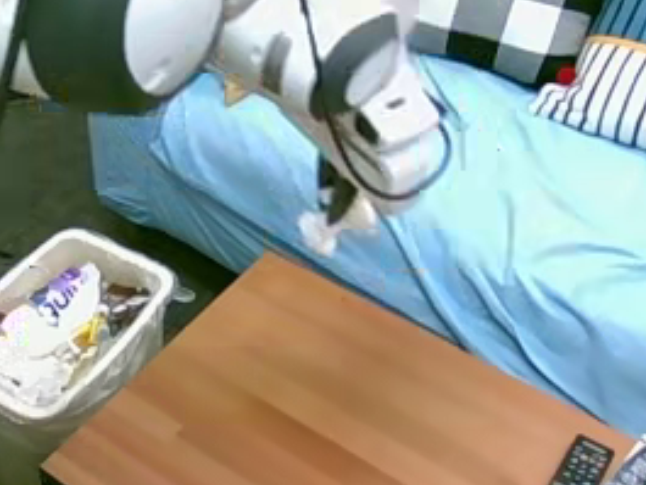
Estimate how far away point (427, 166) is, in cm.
87.7
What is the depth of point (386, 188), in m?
0.903
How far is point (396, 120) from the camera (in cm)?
84.8
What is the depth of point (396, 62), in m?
0.791
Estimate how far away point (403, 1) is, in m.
0.787
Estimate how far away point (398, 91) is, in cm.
86.1
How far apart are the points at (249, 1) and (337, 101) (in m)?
0.208
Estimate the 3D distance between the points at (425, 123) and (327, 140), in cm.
12.9
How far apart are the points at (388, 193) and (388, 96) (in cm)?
9.4
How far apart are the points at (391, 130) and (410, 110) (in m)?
0.029
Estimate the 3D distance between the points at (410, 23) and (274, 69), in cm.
13.9
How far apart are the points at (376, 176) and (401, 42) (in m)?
0.156
